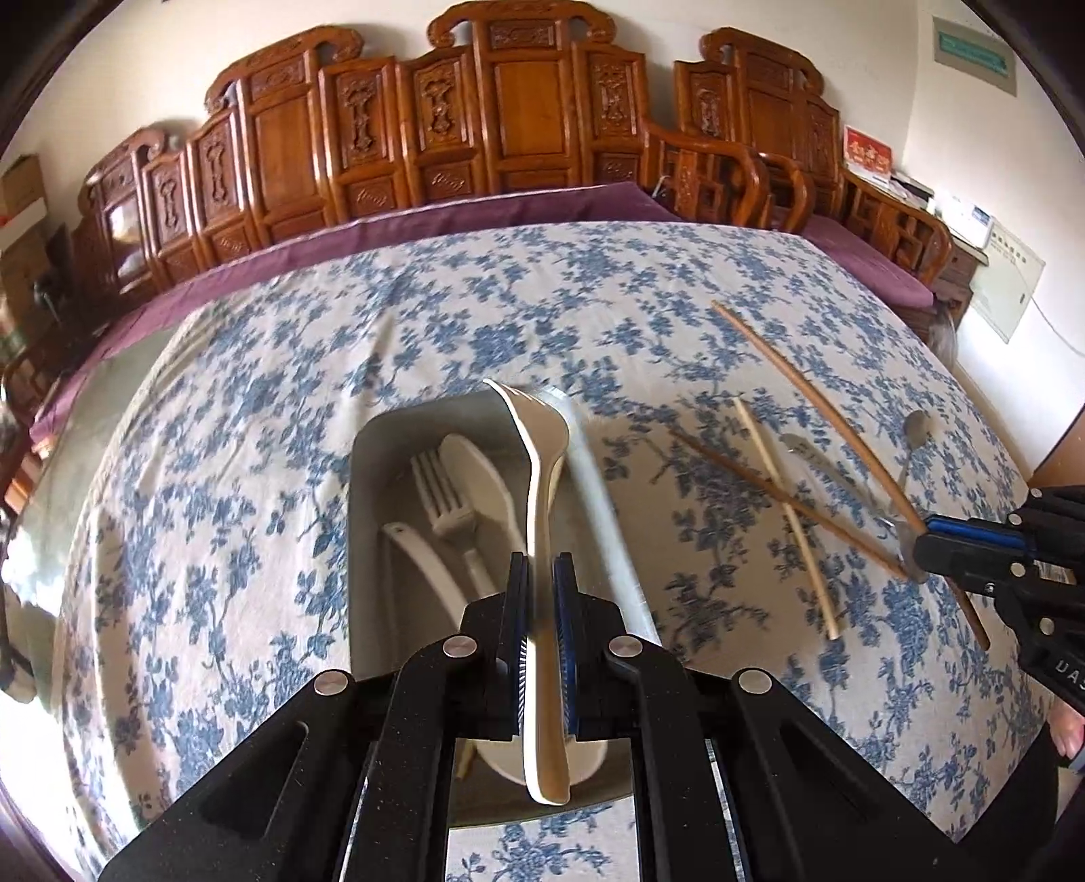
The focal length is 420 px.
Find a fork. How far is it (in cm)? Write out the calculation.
Location: (449, 513)
Edges: (434, 532), (476, 515)
Size in the image = √((476 - 434)² + (532 - 515)²) = 45 px
True size ≈ 2.7 cm
Depth = focal length · true size / size in the image = 420 · 2.7 / 45 = 25.2 cm
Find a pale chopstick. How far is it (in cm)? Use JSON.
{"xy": [747, 418], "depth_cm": 28.7}
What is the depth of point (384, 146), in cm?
83.5
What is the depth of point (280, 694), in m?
0.17
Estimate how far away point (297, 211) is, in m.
0.89
